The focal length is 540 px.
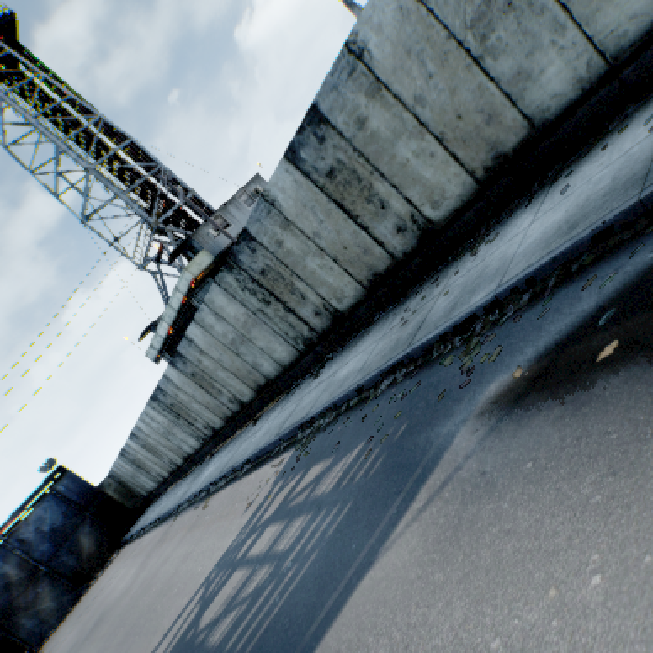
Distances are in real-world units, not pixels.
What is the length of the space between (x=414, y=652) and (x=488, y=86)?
7.32 m

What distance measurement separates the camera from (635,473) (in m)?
2.59

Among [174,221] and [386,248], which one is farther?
[174,221]

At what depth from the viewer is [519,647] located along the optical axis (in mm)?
2372

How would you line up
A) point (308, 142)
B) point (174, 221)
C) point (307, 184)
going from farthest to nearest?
1. point (174, 221)
2. point (307, 184)
3. point (308, 142)

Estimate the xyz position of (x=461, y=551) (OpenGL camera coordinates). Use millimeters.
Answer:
(909, -1511, -3363)

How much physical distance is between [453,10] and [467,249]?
3335 millimetres

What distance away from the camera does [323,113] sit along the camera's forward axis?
9.55 metres

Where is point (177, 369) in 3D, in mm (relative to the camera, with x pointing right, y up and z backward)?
(-5122, -1635, -19475)

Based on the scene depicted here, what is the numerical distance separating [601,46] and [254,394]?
13.6m

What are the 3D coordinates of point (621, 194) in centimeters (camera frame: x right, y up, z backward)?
(281, 123, -508)

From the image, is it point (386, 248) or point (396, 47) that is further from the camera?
point (386, 248)

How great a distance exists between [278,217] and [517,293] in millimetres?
6798

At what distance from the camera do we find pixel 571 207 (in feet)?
20.0

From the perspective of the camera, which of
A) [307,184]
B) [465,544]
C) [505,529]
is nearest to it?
[505,529]

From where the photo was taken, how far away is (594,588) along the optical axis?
2263 millimetres

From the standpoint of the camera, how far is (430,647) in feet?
9.57

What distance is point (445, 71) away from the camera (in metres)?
8.02

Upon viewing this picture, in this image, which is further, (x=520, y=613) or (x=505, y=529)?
(x=505, y=529)

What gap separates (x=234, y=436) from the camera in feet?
67.5

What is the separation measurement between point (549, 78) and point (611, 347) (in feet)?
16.5

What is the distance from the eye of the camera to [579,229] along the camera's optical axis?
5.35 meters

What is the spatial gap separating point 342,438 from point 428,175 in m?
4.54
